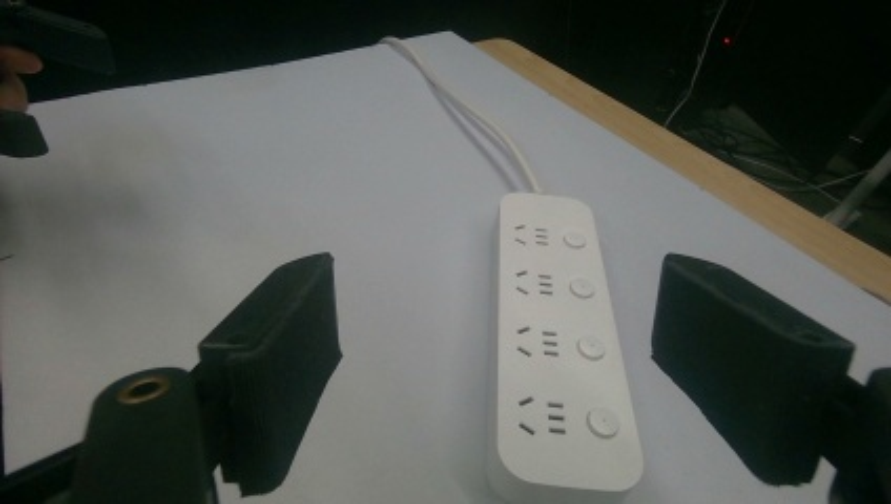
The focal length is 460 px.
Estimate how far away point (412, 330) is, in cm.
28.0
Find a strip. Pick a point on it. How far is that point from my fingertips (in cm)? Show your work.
Where the fingertips would meet: pixel (480, 286), depth ≈ 11.2 cm
Strip: pixel (562, 341), depth ≈ 24.5 cm
Ahead = object depth - fingertip depth = 24.5 - 11.2 = 13.3 cm
Right of the fingertips ≈ 5.5 cm
Down from the fingertips ≈ 3.9 cm
Distance = sqrt(ahead^2 + right^2 + down^2) = sqrt(13.3^2 + 5.5^2 + 3.9^2) = 14.9 cm
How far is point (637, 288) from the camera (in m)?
0.319
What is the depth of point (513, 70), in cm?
58.7
